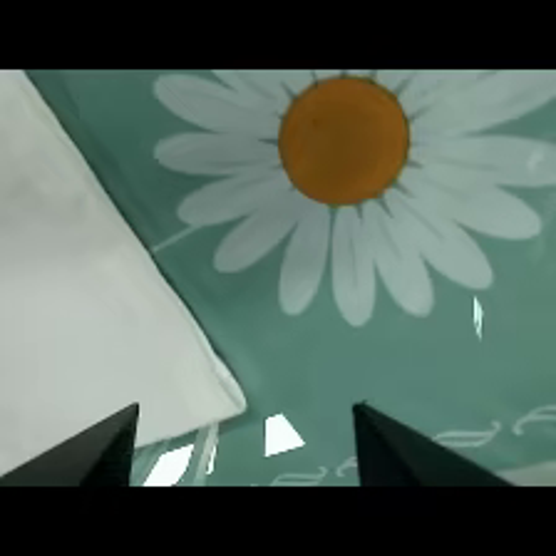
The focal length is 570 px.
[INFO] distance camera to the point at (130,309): 0.245 m
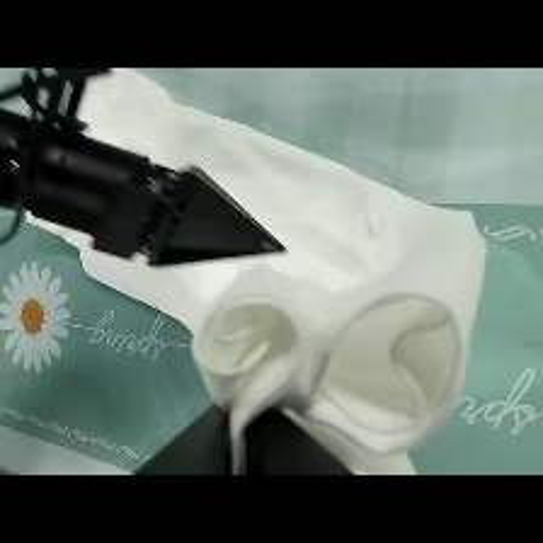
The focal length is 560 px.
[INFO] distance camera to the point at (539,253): 0.369 m
